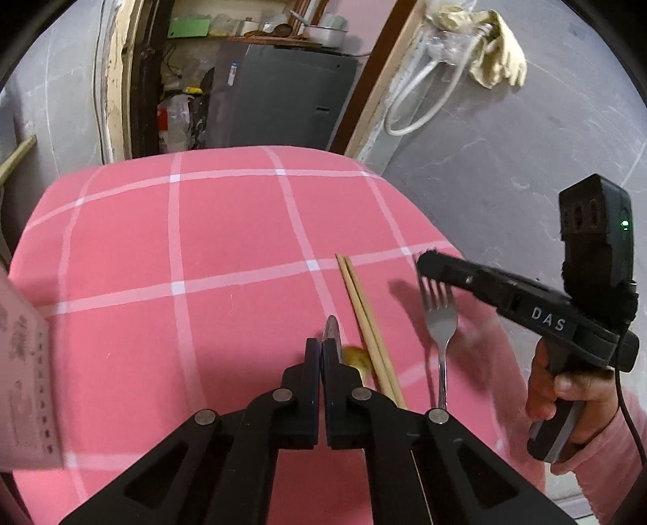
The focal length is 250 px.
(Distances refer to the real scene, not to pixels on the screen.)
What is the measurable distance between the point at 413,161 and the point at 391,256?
0.639m

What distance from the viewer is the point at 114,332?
0.118m

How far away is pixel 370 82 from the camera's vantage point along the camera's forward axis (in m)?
0.570

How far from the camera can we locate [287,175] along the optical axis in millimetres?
231

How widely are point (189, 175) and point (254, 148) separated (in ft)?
0.314

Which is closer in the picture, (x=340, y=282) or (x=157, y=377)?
(x=157, y=377)

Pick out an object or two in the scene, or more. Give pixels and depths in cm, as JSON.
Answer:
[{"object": "chopsticks", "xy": [364, 319], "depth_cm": 17.7}, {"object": "spoon", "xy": [358, 360], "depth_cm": 16.1}, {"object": "pink counter", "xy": [202, 250], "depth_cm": 16.8}, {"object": "fork", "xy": [439, 319], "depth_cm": 17.0}]

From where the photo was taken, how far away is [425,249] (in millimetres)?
247

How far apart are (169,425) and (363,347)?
137 mm

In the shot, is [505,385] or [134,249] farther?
[505,385]

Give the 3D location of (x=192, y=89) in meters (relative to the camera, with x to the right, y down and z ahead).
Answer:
(-0.807, -1.225, 1.072)

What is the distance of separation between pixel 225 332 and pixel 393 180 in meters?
0.818

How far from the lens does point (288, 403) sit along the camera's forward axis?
7.5cm

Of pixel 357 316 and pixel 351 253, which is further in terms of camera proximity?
pixel 351 253

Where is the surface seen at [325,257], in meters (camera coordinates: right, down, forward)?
(0.005, -0.020, 0.204)

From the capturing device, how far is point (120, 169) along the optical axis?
0.175 metres

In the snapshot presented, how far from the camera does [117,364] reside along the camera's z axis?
10.9 centimetres

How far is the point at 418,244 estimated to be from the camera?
0.248m
